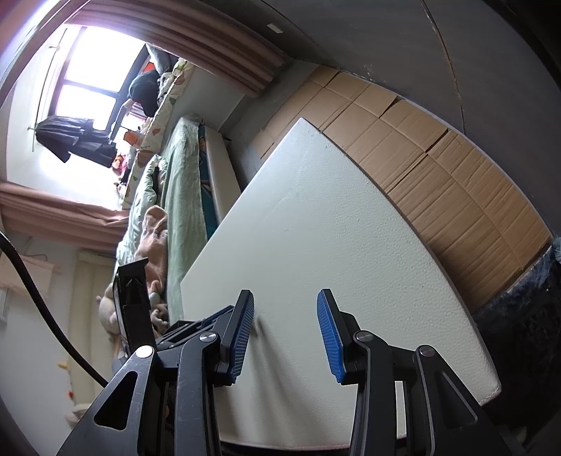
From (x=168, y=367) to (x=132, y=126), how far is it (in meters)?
2.788

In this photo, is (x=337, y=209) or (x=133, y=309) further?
(x=337, y=209)

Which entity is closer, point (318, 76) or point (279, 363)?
point (279, 363)

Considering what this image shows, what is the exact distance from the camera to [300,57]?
1073mm

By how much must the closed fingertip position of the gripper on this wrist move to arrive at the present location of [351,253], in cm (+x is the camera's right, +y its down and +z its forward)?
(5.7, -2.6, 5.0)

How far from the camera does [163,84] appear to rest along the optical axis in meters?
1.233

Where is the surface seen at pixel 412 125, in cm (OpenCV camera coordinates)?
(44.0, -39.6, 56.3)

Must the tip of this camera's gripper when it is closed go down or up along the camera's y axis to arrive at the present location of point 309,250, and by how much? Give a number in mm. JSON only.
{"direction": "up", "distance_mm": 28}

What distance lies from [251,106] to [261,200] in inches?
61.79

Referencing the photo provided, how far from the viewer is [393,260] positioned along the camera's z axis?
149mm

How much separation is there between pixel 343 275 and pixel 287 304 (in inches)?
2.90

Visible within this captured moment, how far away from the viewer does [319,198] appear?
21.8cm

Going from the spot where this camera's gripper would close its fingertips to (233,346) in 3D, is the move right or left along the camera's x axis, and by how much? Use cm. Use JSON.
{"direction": "left", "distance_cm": 2.0}

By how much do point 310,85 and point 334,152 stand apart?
113.9 centimetres

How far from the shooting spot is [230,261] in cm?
32.5

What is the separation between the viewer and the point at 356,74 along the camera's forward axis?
75.5 cm

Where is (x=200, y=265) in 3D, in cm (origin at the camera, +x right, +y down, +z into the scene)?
(-16.5, 4.8, 40.6)

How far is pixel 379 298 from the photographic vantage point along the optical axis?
15.2cm

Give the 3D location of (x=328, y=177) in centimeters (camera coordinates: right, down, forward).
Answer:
(4.6, -6.5, 21.3)

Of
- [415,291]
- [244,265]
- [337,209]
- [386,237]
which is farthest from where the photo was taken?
[244,265]

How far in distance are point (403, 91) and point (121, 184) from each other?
102.16 inches

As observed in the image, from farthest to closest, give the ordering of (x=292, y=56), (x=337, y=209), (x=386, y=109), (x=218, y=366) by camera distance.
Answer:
1. (x=292, y=56)
2. (x=386, y=109)
3. (x=337, y=209)
4. (x=218, y=366)

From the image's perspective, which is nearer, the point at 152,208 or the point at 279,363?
the point at 279,363

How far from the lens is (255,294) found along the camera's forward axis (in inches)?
10.48

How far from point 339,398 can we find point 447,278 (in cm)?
13.4

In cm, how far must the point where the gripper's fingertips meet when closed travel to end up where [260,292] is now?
13.6

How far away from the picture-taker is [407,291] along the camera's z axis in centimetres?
13.5
